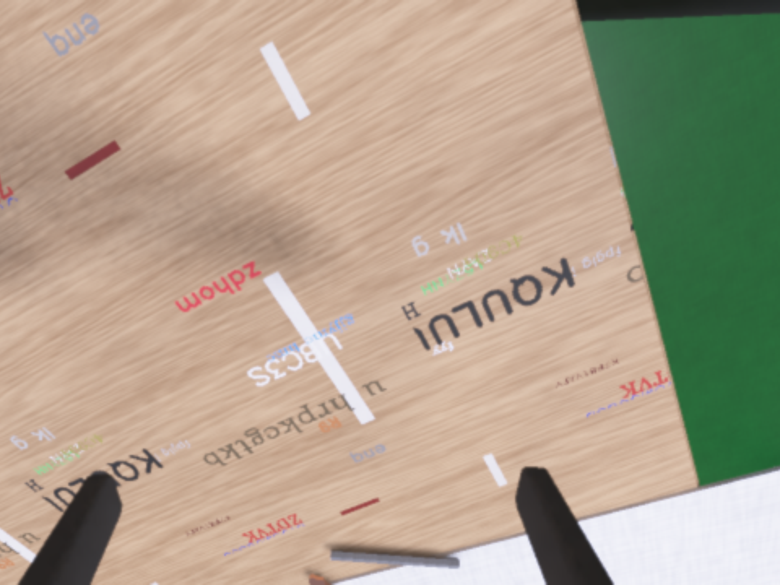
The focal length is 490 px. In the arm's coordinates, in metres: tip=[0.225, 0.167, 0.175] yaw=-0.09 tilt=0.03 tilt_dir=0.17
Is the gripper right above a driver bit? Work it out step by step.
Driver bit: at (394, 558)
Going straight down, the gripper lands at: (317, 308)
Error right in the image ≈ 0.035 m
Error up in the image ≈ -0.151 m
Image right, in the arm's axes = (cos(yaw), sin(yaw)) = (cos(-0.09), sin(-0.09)) = (0.996, -0.090)
Image up, in the arm's axes = (-sin(yaw), cos(yaw)) = (0.090, 0.996)
Move = error right × image right + error up × image up = 0.035 × (0.996, -0.090) + (-0.151) × (0.090, 0.996) = (0.021, -0.154) m
Goal = tip + move = (0.225, 0.167) + (0.021, -0.154) = (0.246, 0.013) m
Length of the move = √(0.021² + (-0.154)²) = 0.155 m
Lined up (within 0.02 m)? 0.155 ≥ 0.02, so no
